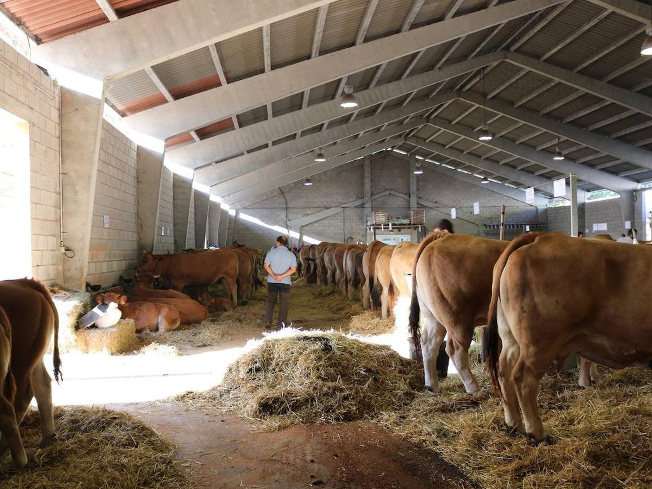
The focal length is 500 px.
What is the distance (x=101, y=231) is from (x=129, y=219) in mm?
2249

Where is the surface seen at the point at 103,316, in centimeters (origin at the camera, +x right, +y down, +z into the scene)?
(-348, 112, 768)

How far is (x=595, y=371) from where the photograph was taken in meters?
5.27

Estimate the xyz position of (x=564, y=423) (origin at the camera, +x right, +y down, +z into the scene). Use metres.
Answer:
(1.86, 1.40, 3.98)

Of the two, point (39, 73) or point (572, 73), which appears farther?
point (572, 73)

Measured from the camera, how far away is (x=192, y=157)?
15.1 meters

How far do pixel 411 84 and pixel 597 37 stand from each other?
542 cm

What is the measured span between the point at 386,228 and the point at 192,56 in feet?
51.3

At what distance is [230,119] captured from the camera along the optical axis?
1470 centimetres

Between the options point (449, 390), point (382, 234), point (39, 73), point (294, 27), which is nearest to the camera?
point (449, 390)

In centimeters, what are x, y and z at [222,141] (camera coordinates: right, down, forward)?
(-314, -312, 1506)

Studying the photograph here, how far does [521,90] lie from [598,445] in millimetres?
18762

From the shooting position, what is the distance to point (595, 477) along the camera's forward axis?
10.2ft

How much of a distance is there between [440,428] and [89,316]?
19.1 feet

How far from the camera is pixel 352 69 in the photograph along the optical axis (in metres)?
11.9

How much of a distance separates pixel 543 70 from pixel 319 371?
599 inches

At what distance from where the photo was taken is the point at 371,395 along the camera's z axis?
503cm

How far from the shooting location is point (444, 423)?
14.1ft

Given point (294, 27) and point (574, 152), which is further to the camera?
point (574, 152)

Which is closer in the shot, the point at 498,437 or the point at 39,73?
the point at 498,437

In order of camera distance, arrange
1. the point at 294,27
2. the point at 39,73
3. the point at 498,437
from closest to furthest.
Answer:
the point at 498,437
the point at 39,73
the point at 294,27

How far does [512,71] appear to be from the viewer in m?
18.5

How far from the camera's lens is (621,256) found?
383cm
